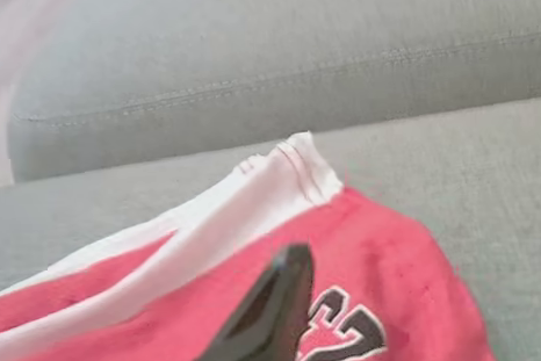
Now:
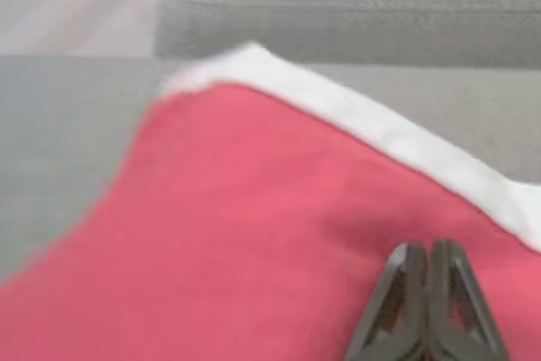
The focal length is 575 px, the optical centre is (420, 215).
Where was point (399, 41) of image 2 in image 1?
[215, 117]
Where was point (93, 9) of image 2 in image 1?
out of view
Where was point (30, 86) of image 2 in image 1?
out of view
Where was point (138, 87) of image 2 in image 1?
out of view
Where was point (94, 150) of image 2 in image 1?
out of view
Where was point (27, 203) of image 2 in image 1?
out of view
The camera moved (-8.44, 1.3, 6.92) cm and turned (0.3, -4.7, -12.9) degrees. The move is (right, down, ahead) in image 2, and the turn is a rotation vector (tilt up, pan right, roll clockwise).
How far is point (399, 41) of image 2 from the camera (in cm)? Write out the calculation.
Match in image 1: (215, 117)
Lens distortion: small
Without the rotation = (215, 117) rotated by (-0.3, 4.7, 12.9) degrees = (292, 85)
Shift in x = 292 - 399 = -107 px
Pixels from centre = 292 - 420 = -128 px
Depth = (focal length * move right - pixels from centre * move ahead) / shift = (575 * (-8.44) - (-128) * 6.92) / (-107) = (-4853 - (-885.76)) / (-107) = -3967.24 / (-107) = 37.1 cm
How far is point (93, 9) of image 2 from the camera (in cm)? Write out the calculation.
Match in image 1: out of view, so can't triangulate
Estimated depth: about 116.3 cm
